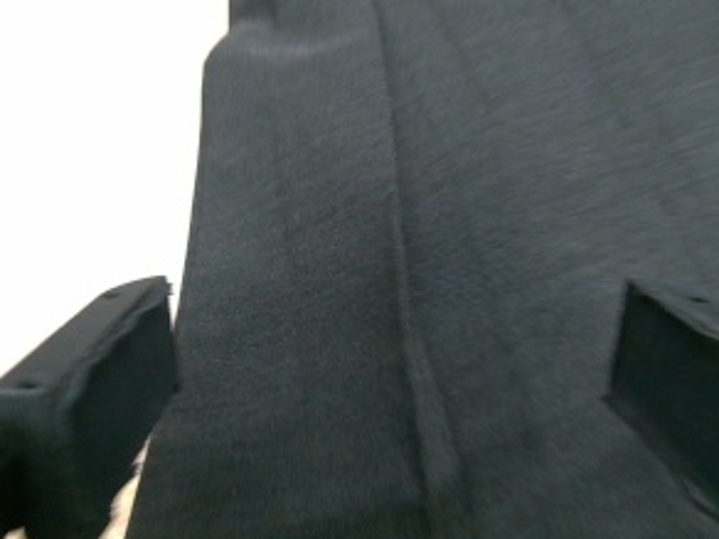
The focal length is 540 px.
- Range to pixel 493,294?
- It's roughly 15.3cm from the lens.
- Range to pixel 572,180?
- It's roughly 16.7cm from the lens.
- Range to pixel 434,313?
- It's roughly 15.0cm from the lens.
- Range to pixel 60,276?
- It's roughly 15.1cm from the lens.
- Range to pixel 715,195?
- It's roughly 16.3cm from the lens.
